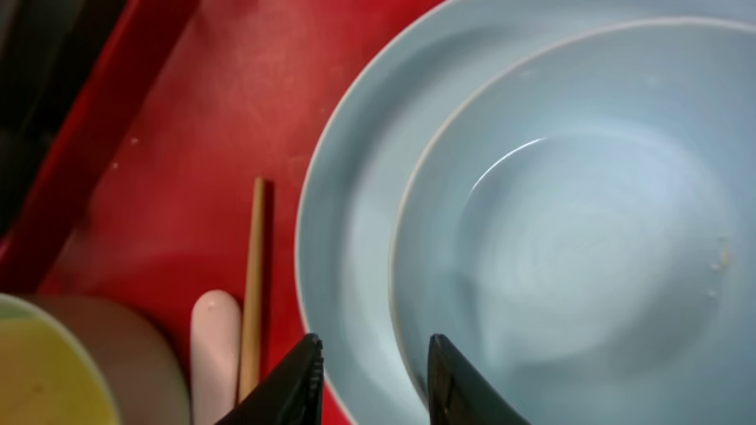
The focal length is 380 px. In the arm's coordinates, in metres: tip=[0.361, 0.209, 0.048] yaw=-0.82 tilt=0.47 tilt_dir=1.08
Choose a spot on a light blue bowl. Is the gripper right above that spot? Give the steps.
Light blue bowl: at (575, 237)
Where the gripper would land: (390, 316)
Offset right in the image: about 0.063 m
Offset up in the image: about 0.027 m
Image right, in the arm's axes = (cos(yaw), sin(yaw)) = (cos(-0.82), sin(-0.82)) = (0.682, -0.731)
Image up, in the arm's axes = (-sin(yaw), cos(yaw)) = (0.731, 0.682)
Move = offset right * image right + offset up * image up = 0.063 * (0.682, -0.731) + 0.027 * (0.731, 0.682) = (0.063, -0.028) m
Goal = tip + move = (0.361, 0.209) + (0.063, -0.028) = (0.424, 0.181) m
Distance to move = sqrt(0.063^2 + (-0.028)^2) = 0.069 m
Lined up (within 0.02 m)? 0.069 >= 0.02, so no
